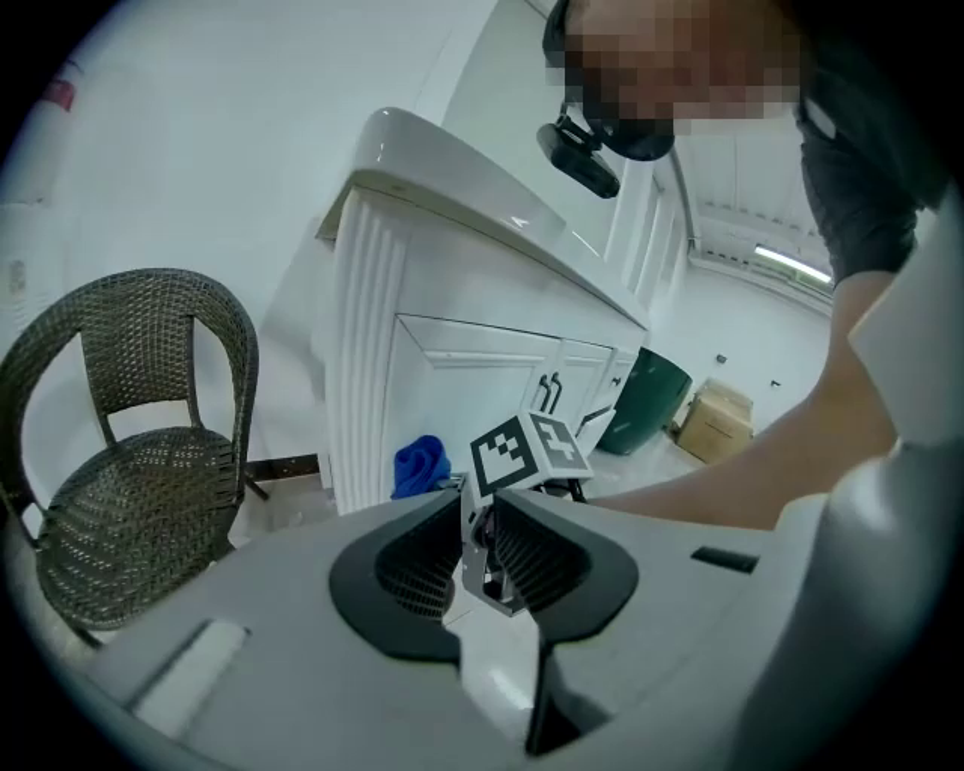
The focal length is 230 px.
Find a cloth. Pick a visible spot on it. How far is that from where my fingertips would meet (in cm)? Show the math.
Where the fingertips would meet: at (495, 487), depth ≈ 11.0 cm
Cloth: at (419, 464), depth ≈ 25.2 cm
Ahead = object depth − fingertip depth = 25.2 − 11.0 = 14.2 cm
Right of the fingertips ≈ -7.8 cm
Down from the fingertips ≈ 4.2 cm
Distance = √(ahead² + right² + down²) = √(14.2² + (-7.8)² + 4.2²) = 16.7 cm
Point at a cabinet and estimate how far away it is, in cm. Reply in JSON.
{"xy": [439, 377], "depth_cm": 25.3}
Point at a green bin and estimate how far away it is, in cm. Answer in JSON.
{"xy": [651, 396], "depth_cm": 102.3}
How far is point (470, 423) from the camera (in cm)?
32.7
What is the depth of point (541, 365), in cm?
38.1
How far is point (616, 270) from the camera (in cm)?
158.0
